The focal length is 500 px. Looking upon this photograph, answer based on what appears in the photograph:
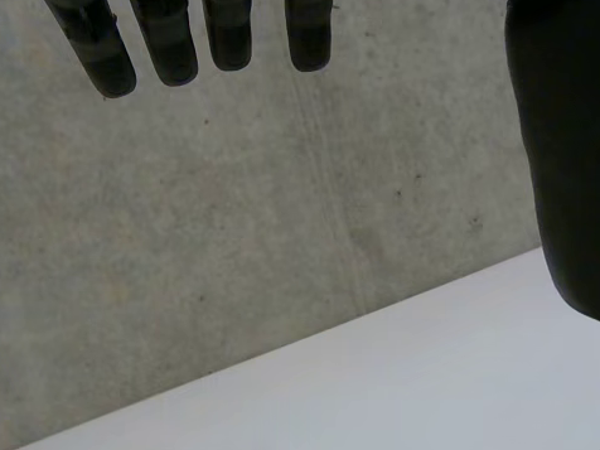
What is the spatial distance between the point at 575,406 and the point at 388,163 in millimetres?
402

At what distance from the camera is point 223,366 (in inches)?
26.30

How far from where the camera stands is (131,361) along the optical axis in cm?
64.1

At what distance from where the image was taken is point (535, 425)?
0.40m

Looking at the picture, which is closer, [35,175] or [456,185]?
[35,175]

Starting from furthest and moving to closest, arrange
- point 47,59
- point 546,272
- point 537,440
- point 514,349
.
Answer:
point 546,272 → point 47,59 → point 514,349 → point 537,440

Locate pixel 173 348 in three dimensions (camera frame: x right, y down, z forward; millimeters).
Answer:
(-165, 161, 653)

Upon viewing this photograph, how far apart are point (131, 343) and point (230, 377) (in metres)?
0.13

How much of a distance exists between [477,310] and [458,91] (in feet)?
1.08

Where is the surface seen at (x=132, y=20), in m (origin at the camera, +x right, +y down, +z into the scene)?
(-0.204, -0.250, 0.609)

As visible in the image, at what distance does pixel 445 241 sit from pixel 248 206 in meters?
0.30

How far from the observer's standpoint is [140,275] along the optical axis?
636 mm

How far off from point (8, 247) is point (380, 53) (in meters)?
0.54

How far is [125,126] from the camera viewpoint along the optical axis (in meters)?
0.62

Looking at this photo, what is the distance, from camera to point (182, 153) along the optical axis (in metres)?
0.64

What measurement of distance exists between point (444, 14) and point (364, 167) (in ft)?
0.85

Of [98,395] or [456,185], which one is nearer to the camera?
[98,395]

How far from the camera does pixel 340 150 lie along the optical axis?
2.267 feet

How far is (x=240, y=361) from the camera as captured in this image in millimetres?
673

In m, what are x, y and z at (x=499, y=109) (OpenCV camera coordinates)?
(0.310, -0.180, 0.750)

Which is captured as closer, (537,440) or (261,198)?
(537,440)

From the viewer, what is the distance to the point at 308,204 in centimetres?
68.5

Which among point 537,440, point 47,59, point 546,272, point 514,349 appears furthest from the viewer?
point 546,272
